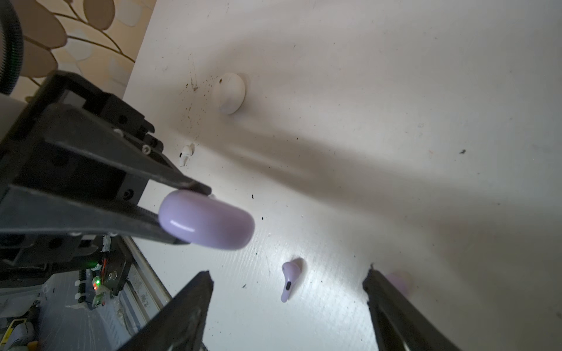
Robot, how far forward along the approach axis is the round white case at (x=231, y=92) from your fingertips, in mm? Around 191 mm forward.
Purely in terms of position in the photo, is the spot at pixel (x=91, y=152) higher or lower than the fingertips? In the photo, the spot at pixel (x=91, y=152) appears higher than the fingertips.
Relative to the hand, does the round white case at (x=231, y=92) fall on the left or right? Left, judging by the image.
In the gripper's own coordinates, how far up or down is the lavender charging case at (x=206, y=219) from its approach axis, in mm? For the arm to point straight at the lavender charging case at (x=206, y=219), its up/down shift in the gripper's own frame is 29 mm up.
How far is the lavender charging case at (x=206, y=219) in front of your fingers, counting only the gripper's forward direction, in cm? That'd be 1 cm.
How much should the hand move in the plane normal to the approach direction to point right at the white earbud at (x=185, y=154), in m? The in-plane displacement from the gripper axis to the white earbud at (x=185, y=154) amounts to 0.14 m to the left and 0.02 m down.
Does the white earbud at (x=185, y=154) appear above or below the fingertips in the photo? The white earbud at (x=185, y=154) appears above the fingertips in the photo.
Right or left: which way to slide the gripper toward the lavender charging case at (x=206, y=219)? The answer is left.
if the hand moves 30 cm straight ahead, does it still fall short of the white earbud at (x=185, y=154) no
